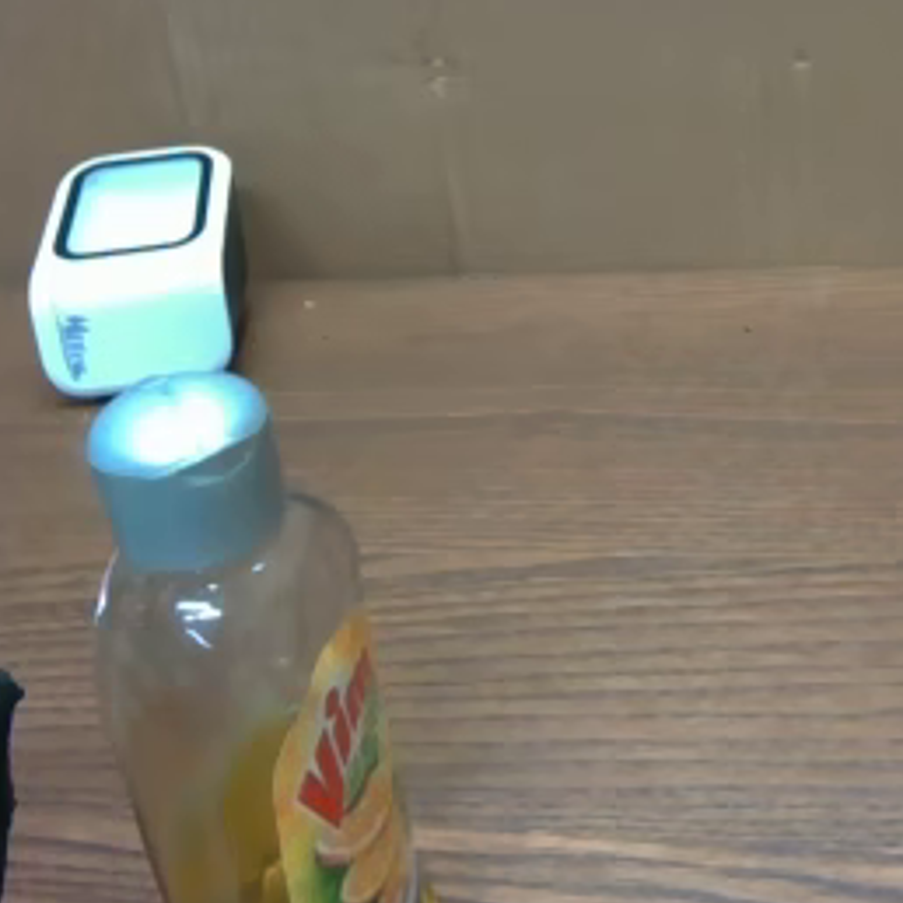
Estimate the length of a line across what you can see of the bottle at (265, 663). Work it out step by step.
True size ≈ 4.9 cm
Opposite edges: (103, 700), (370, 640)
Apparent size = √((370 − 103)² + (700 − 640)²) = 274 px
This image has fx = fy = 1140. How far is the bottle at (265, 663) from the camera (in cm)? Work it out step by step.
Distance from the camera = focal length × true size / apparent size = 1140 × 4.9 / 274 = 20.4 cm
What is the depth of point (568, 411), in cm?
51.2
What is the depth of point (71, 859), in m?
0.310
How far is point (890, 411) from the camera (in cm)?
49.2
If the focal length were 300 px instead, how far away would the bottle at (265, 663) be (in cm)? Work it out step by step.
Distance from the camera = focal length × true size / apparent size = 300 × 4.9 / 274 = 5.4 cm
